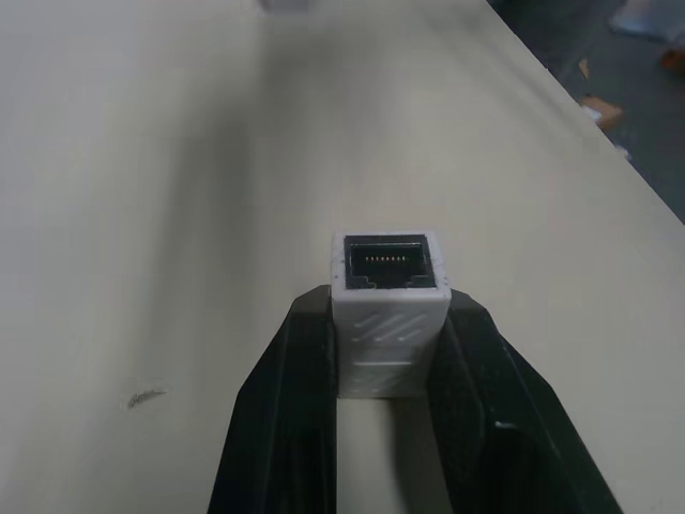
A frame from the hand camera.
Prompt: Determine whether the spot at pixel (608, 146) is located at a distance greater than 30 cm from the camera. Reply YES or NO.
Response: NO

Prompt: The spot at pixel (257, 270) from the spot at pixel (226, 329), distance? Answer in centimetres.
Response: About 2.1 cm

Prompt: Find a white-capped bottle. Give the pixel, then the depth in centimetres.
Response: Not in this picture

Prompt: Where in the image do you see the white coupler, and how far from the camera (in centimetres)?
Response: (389, 311), 7.3 cm

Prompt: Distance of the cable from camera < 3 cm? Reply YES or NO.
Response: Not in this picture

